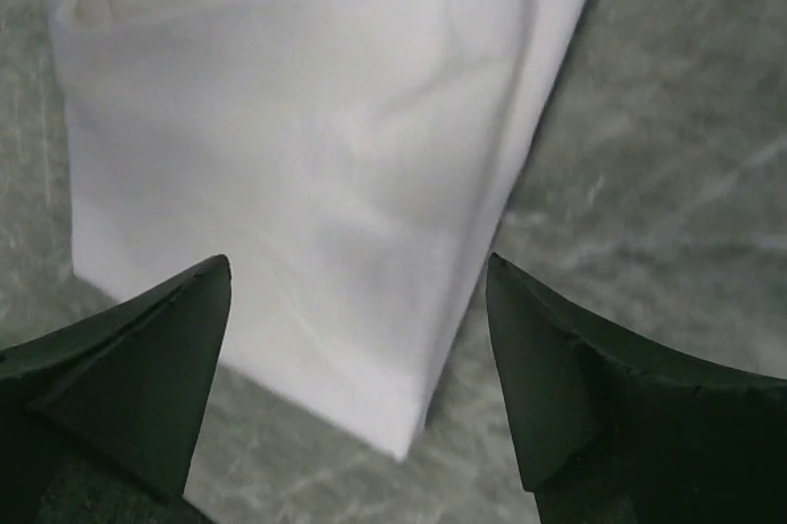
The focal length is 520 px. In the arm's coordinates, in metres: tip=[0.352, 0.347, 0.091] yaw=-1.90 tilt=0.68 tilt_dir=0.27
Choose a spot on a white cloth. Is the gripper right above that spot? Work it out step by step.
White cloth: pixel (306, 77)
Where the gripper would land: (418, 213)
Gap right in the image ≈ -0.044 m
Gap up in the image ≈ 0.047 m
Image right, in the arm's axes = (cos(yaw), sin(yaw)) = (cos(-1.90), sin(-1.90)) = (-0.323, -0.946)
Image up, in the arm's axes = (-sin(yaw), cos(yaw)) = (0.946, -0.323)
Move = gap right * image right + gap up * image up = -0.044 * (-0.323, -0.946) + 0.047 * (0.946, -0.323) = (0.059, 0.026) m
New position = tip + move = (0.352, 0.347) + (0.059, 0.026) = (0.411, 0.373) m
Distance to move = sqrt(0.059^2 + 0.026^2) = 0.064 m
Lined up (within 0.02 m)? 0.064 >= 0.02, so no
